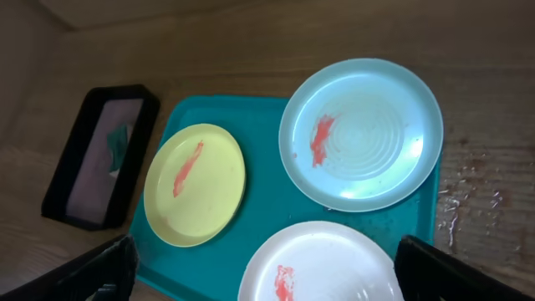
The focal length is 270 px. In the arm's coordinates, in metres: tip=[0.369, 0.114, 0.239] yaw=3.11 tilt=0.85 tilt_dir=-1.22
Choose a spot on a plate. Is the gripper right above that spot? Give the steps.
Plate: at (196, 176)
Spot straight below the gripper: (349, 246)
Offset right in the picture ≈ -0.225 m
Offset up in the picture ≈ 0.104 m
Picture right, in the arm's axes = (cos(yaw), sin(yaw)) = (cos(3.11), sin(3.11)) = (-1.000, 0.032)
Picture up, in the arm's axes = (-sin(yaw), cos(yaw)) = (-0.032, -1.000)
Move = offset right × picture right + offset up × picture up = -0.225 × (-1.000, 0.032) + 0.104 × (-0.032, -1.000) = (0.222, -0.111) m
Target = tip + move = (0.369, 0.114) + (0.222, -0.111) = (0.591, 0.003) m
Distance to move = √(0.222² + (-0.111)²) = 0.248 m
Lined up (within 0.02 m)? 0.248 ≥ 0.02, so no
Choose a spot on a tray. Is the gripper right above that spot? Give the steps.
Tray: at (196, 272)
Spot straight below the gripper: (349, 246)
Offset right in the picture ≈ -0.212 m
Offset up in the picture ≈ -0.037 m
Picture right, in the arm's axes = (cos(yaw), sin(yaw)) = (cos(3.11), sin(3.11)) = (-1.000, 0.032)
Picture up, in the arm's axes = (-sin(yaw), cos(yaw)) = (-0.032, -1.000)
Move = offset right × picture right + offset up × picture up = -0.212 × (-1.000, 0.032) + (-0.037) × (-0.032, -1.000) = (0.213, 0.030) m
Target = tip + move = (0.369, 0.114) + (0.213, 0.030) = (0.582, 0.144) m
Distance to move = √(0.213² + 0.030²) = 0.215 m
Lined up (within 0.02 m)? 0.215 ≥ 0.02, so no
